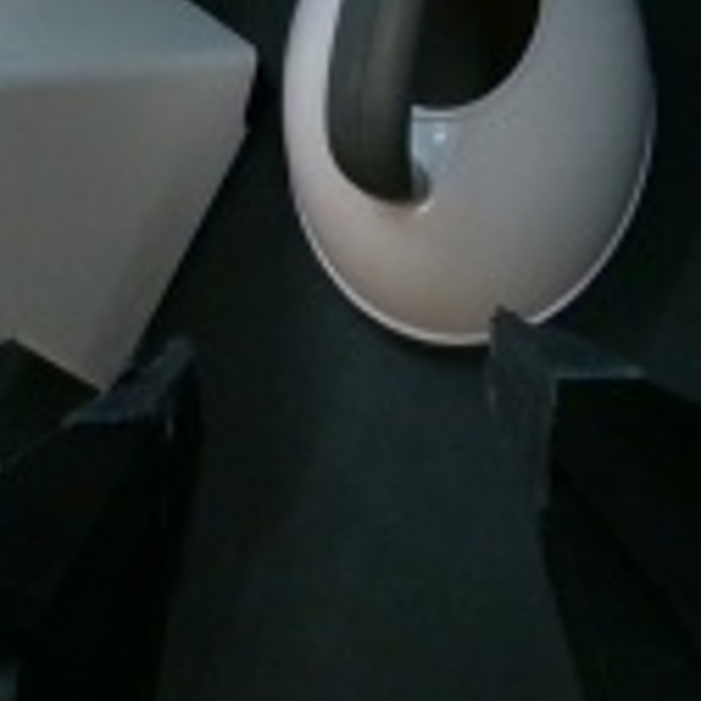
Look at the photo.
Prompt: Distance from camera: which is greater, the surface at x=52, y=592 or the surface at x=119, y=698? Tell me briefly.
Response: Probably the surface at x=119, y=698.

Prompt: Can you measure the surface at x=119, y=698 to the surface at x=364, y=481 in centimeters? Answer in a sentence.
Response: That's roughly 19.1cm.

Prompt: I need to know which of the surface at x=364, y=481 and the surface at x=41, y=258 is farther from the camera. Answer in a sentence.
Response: The surface at x=364, y=481 is deeper.

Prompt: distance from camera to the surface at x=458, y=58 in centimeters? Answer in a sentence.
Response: It's 24.7cm away.

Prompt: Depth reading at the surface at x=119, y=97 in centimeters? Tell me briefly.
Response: 25.3cm or so.

